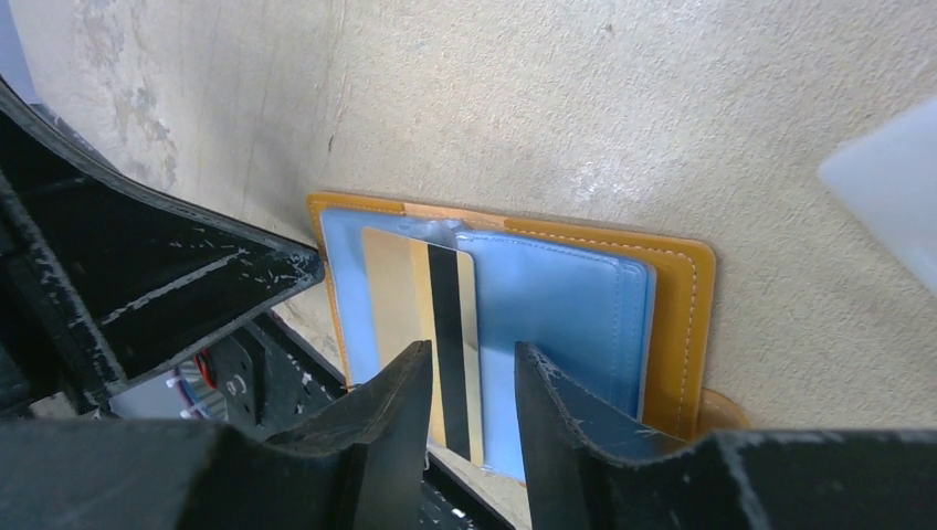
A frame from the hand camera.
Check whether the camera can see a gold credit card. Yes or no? yes
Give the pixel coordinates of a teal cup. teal cup not found
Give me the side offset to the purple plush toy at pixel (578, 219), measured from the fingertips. not found
